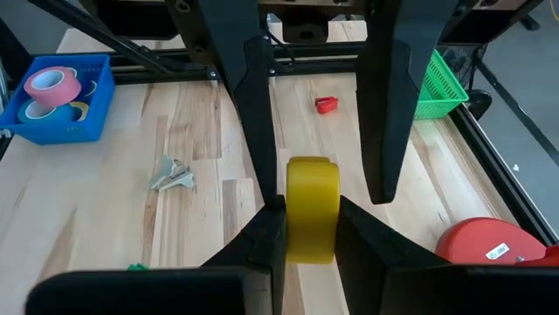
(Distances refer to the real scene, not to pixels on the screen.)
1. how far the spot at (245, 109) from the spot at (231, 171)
It comes to 33.9 centimeters.
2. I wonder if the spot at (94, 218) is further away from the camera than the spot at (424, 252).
Yes
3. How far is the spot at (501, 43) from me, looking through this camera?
That's 222.8 centimeters.
